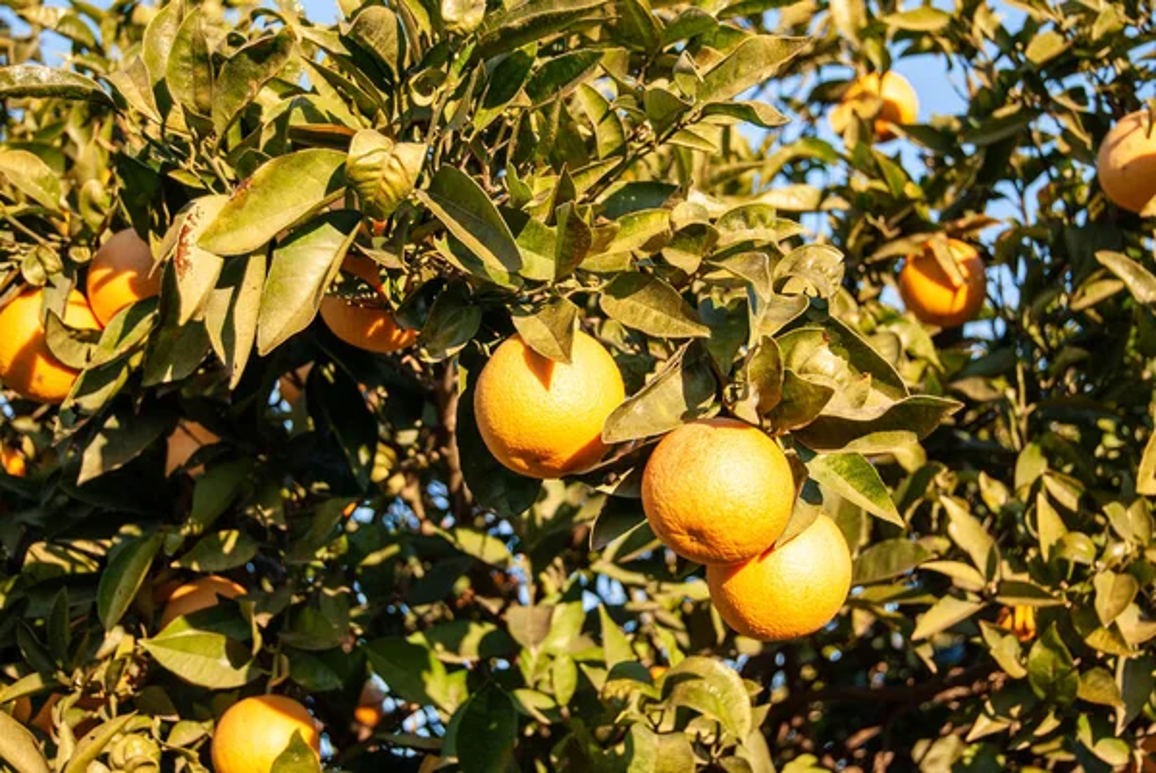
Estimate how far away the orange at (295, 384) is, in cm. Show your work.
Edges: (308, 362), (291, 405)
Actual size ≈ 10.0 cm
Size in pixels = √((308 - 291)² + (405 - 362)²) = 46 px
Focal length ≈ 1310 px
Distance from the camera = focal length · actual size / size in pixels = 1310 · 10.0 / 46 = 284.8 cm
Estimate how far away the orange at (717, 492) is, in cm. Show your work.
Edges: (640, 492), (795, 492)
Actual size ≈ 17.3 cm
Size in pixels = 795 - 640 = 155 px
Distance from the camera = focal length · actual size / size in pixels = 1310 · 17.3 / 155 = 146.2 cm
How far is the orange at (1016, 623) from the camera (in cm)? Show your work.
Edges: (997, 623), (1036, 623)
Actual size ≈ 7.5 cm
Size in pixels = 1036 - 997 = 39 px
Distance from the camera = focal length · actual size / size in pixels = 1310 · 7.5 / 39 = 251.9 cm
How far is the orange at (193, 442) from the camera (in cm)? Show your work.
Edges: (165, 473), (217, 435)
Actual size ≈ 12.0 cm
Size in pixels = √((217 - 165)² + (473 - 435)²) = 64 px
Distance from the camera = focal length · actual size / size in pixels = 1310 · 12.0 / 64 = 245.6 cm
